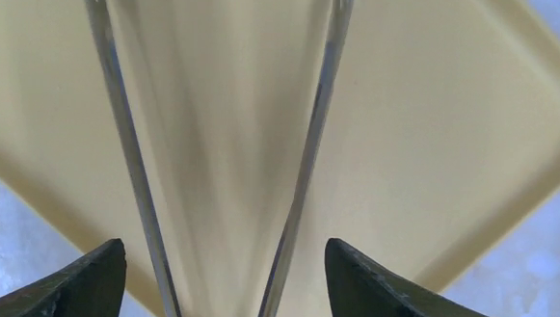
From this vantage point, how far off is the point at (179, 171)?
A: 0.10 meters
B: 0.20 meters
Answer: B
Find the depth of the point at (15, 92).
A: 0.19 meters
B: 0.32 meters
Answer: A
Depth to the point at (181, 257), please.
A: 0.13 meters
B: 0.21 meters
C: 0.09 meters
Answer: B
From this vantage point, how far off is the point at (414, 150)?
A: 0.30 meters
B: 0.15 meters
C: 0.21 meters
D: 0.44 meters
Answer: C
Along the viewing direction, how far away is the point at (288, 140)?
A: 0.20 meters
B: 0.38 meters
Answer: A
